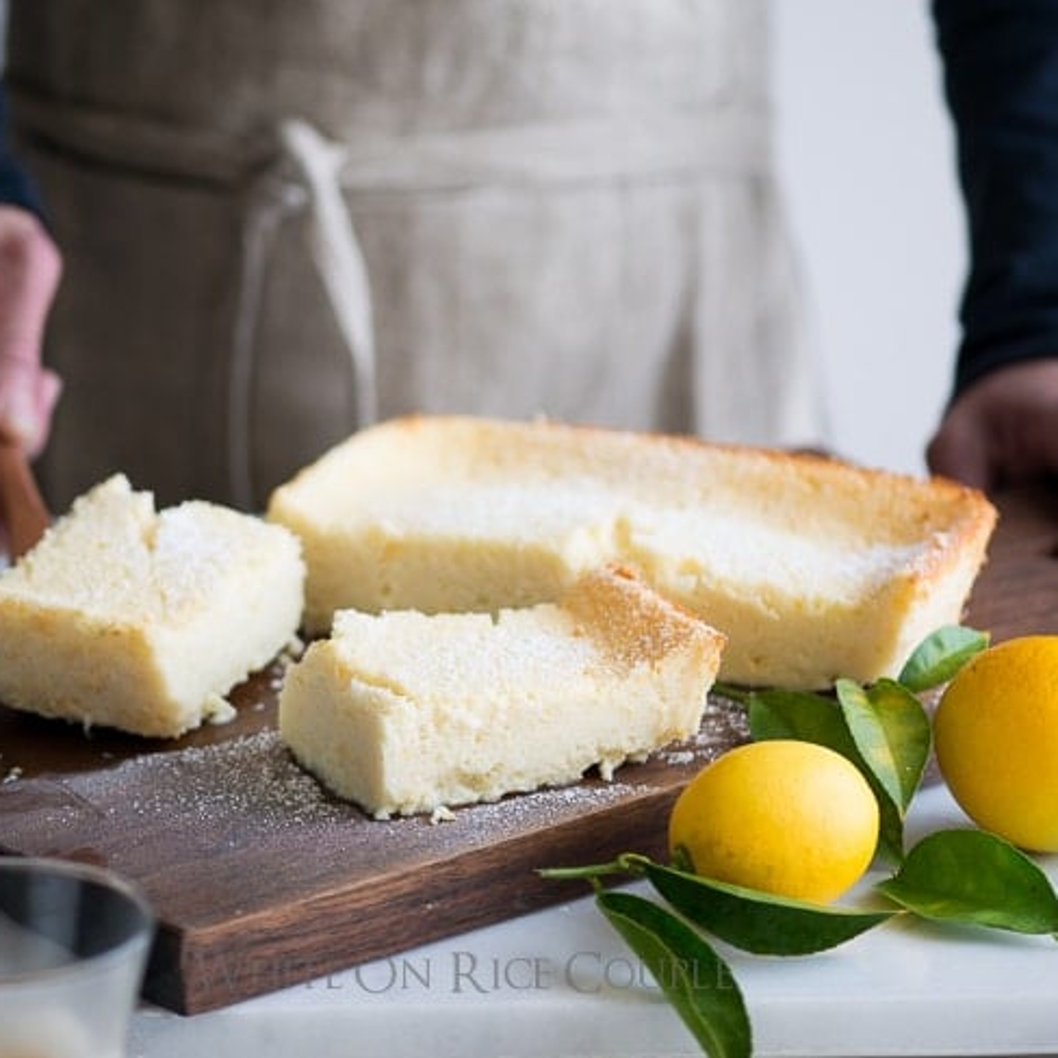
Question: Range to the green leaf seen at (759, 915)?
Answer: I'd say 950 mm.

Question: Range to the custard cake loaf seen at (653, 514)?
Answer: I'd say 1167 mm.

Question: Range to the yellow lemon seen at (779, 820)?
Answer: I'd say 962 mm.

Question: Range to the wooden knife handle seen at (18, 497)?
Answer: I'd say 1206 mm.

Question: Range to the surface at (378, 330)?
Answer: I'd say 1460 mm.

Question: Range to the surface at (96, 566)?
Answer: I'd say 1088 mm.

